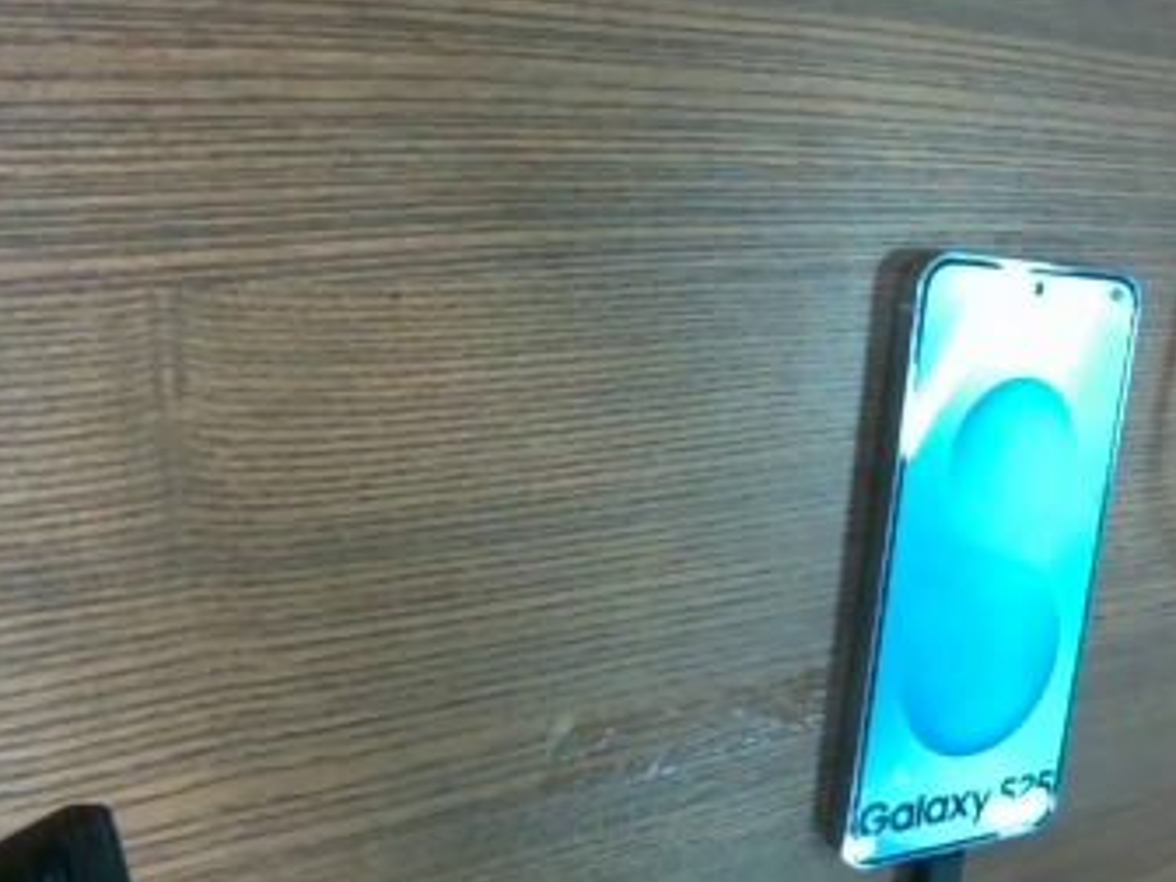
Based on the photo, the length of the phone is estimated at 0.145 meters.
